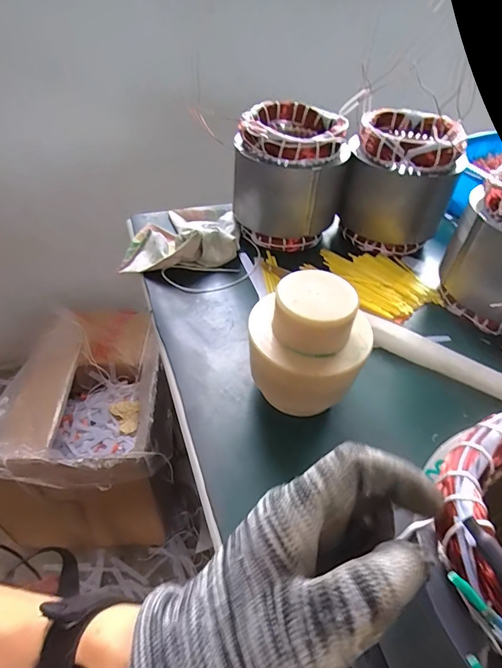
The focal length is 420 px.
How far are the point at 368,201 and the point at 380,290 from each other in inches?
5.31

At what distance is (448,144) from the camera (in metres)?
0.516

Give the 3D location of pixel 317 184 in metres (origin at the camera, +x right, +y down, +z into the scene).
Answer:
(0.085, -0.194, 0.538)

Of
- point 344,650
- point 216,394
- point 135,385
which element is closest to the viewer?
point 344,650

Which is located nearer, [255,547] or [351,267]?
[255,547]

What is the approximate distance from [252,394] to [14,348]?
1094mm

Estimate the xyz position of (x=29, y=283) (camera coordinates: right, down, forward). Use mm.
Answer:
(-630, -143, 1189)

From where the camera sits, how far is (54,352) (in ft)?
3.144

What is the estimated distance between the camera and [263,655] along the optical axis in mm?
150

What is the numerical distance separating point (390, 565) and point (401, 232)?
0.523 m

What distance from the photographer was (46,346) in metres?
0.992

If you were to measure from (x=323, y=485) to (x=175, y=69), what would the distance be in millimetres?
1201

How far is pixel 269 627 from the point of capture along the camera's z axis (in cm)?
15.3

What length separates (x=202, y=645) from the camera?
6.31 inches

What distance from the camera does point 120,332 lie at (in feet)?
3.440

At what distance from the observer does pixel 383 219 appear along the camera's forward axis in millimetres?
592

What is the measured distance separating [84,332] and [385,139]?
31.81 inches

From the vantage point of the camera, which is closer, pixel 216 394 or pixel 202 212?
pixel 216 394

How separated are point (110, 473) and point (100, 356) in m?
0.406

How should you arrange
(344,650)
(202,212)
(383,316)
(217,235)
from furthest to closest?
(202,212) > (217,235) > (383,316) > (344,650)

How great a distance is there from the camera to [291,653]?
0.147 metres

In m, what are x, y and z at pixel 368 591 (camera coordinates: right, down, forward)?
(0.042, 0.093, 0.151)

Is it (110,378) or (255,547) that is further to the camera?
(110,378)
